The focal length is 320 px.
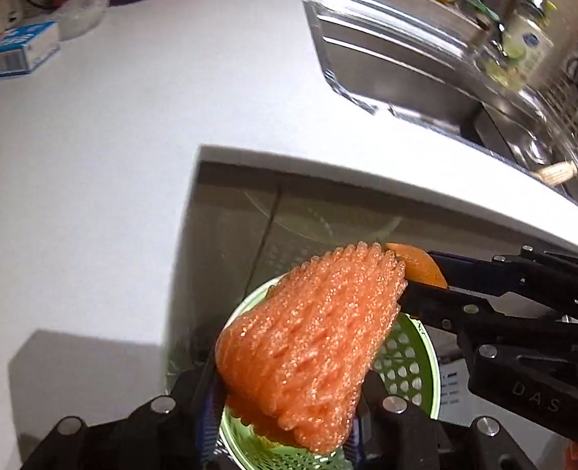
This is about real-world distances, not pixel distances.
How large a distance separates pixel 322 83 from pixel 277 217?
0.148 meters

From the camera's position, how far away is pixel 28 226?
0.487 feet

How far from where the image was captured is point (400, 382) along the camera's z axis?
14.87 inches

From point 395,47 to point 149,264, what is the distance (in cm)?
66.4

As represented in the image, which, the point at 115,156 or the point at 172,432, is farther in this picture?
the point at 115,156

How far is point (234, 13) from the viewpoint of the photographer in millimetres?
375

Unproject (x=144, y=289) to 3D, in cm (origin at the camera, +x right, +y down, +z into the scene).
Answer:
(-7.4, 2.7, 14.9)

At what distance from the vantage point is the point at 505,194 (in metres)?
0.296

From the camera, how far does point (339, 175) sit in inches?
9.54

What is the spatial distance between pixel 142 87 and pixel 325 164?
0.174 m

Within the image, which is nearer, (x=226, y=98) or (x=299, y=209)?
(x=226, y=98)

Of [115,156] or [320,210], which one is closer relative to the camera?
[115,156]

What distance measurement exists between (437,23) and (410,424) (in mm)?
856

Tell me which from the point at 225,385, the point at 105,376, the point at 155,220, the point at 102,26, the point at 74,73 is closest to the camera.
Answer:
the point at 225,385

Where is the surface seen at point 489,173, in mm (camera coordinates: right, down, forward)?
(229, -76, 307)

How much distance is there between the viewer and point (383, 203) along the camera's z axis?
0.944ft

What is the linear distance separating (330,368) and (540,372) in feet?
0.240

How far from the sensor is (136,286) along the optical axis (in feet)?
0.489

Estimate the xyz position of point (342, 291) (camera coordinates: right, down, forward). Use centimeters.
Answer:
(1.7, 1.8, 9.9)

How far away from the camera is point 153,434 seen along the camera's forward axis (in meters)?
0.058

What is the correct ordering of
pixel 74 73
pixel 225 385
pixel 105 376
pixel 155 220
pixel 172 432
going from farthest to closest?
pixel 74 73
pixel 155 220
pixel 105 376
pixel 225 385
pixel 172 432

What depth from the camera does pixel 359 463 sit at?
59 mm

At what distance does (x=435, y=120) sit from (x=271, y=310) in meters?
0.788
